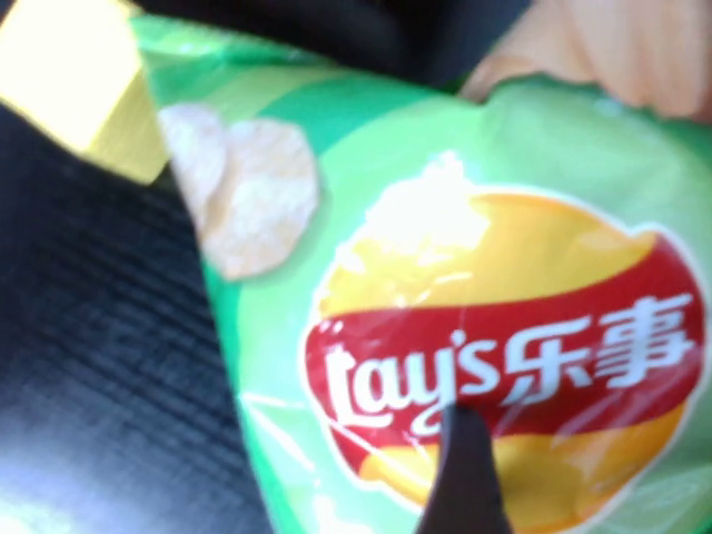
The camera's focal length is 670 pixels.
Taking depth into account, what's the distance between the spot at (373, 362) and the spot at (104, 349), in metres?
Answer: about 0.111 m
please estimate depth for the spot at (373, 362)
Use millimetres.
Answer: about 110 mm
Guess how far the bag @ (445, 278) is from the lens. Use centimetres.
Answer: about 10.7 cm
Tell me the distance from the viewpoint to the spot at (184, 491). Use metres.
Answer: about 0.186 m
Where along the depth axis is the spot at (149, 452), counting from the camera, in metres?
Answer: about 0.188 m
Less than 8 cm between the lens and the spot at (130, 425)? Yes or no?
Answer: no
